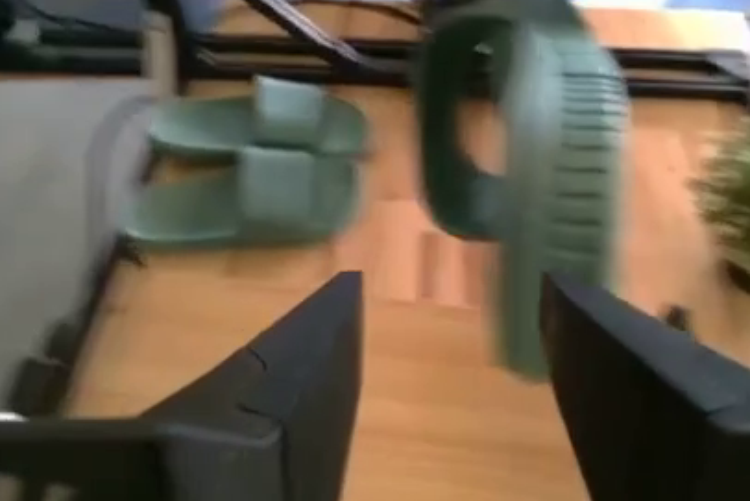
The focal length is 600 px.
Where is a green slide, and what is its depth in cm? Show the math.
Pixel: (290, 117)
Edges: (153, 121), (362, 115)
Size in pixels = √((362 − 153)² + (121 − 115)²) = 209 px
Physical size ≈ 24.1 cm
Depth = focal length × physical size ÷ size in pixels = 600 × 24.1 ÷ 209 = 69.2 cm
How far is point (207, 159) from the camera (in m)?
0.683
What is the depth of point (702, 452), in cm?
5.9
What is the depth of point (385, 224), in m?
0.658
